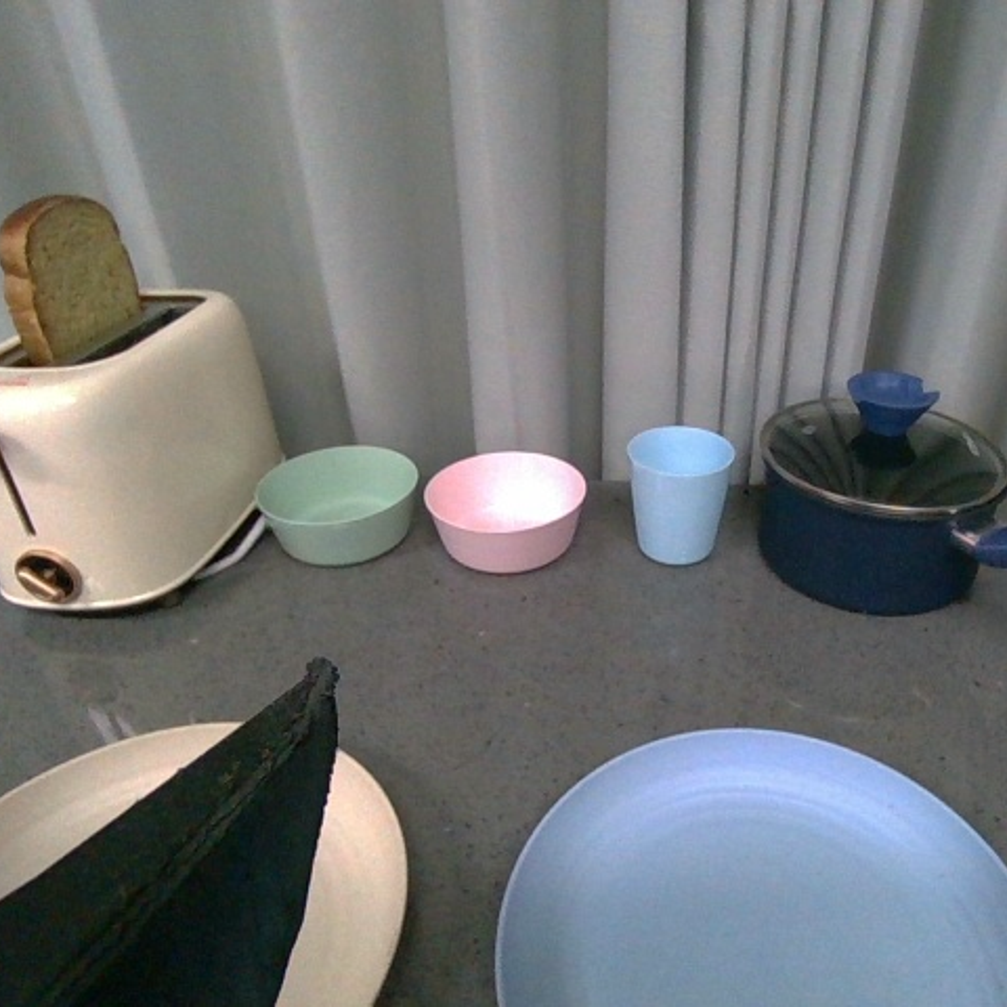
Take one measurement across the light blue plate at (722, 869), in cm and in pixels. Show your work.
Actual size ~ 21.2 cm
Edges: (515, 868), (1005, 868)
Apparent size = 1005 - 515 = 490 px
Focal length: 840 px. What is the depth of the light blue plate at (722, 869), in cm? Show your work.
Depth = focal length * actual size / apparent size = 840 * 21.2 / 490 = 36.3 cm
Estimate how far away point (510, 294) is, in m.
0.619
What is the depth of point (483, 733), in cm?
46.3
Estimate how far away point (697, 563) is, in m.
0.605
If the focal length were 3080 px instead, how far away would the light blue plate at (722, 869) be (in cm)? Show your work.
Depth = focal length * actual size / apparent size = 3080 * 21.2 / 490 = 133.3 cm
